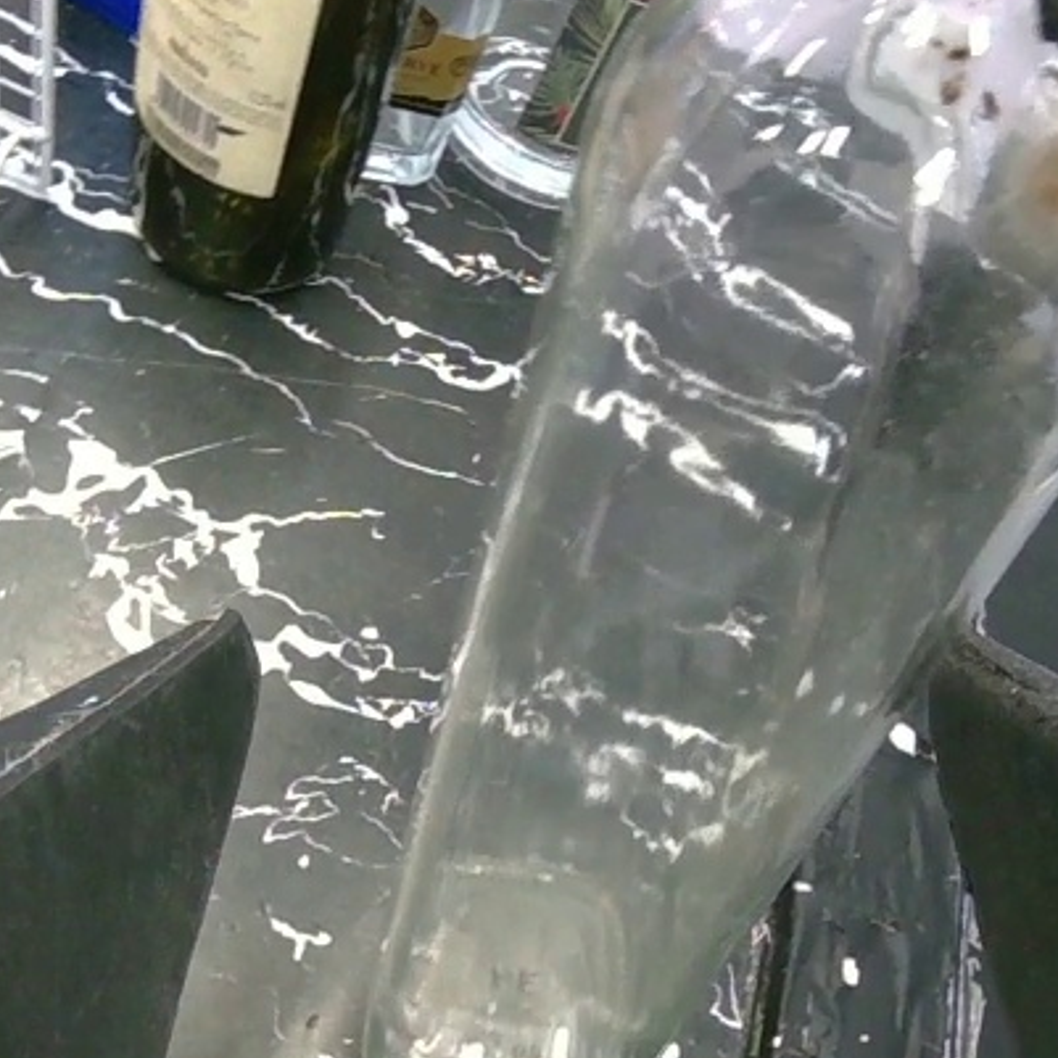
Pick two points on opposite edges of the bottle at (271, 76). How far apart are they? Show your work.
Real size ≈ 7.0 cm
Edges: (138, 64), (380, 87)
Apparent size = √((380 − 138)² + (87 − 64)²) = 243 px
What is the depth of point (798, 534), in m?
0.107
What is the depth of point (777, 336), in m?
0.097
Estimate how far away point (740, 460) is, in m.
0.103
